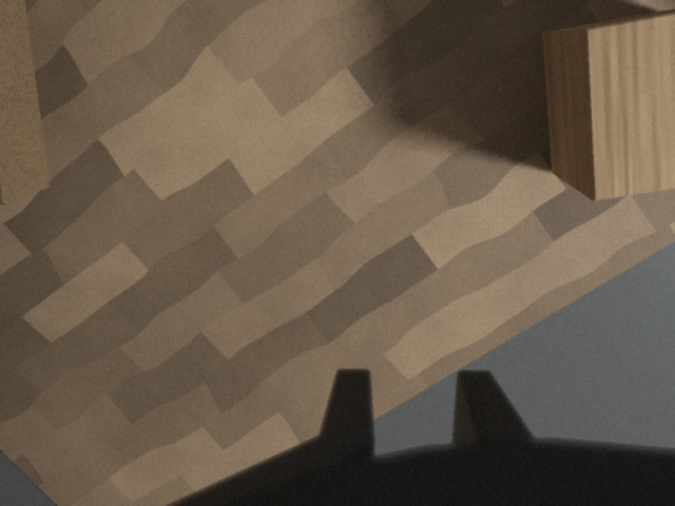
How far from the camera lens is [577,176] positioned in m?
0.178

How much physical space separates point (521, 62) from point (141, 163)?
13.3 centimetres

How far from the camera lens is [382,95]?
7.91 inches

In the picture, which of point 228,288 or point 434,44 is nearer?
point 434,44

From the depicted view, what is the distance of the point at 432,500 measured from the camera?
0.086ft

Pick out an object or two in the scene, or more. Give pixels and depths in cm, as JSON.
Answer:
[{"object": "block", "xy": [613, 104], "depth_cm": 15.9}]

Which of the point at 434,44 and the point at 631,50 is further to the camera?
the point at 434,44

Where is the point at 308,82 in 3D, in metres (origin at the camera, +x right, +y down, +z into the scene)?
(-0.010, -0.056, 0.201)

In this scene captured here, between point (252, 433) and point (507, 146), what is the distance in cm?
14.9

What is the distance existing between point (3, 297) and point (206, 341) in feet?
0.259

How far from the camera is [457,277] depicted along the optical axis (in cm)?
22.0

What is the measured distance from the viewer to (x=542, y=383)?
0.765 feet

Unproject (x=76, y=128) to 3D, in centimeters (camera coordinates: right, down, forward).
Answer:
(-9.0, -4.3, 21.0)

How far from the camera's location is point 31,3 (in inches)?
7.77

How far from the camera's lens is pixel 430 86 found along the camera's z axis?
0.199 metres

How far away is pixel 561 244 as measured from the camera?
0.214 m

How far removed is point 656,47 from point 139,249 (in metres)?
0.176
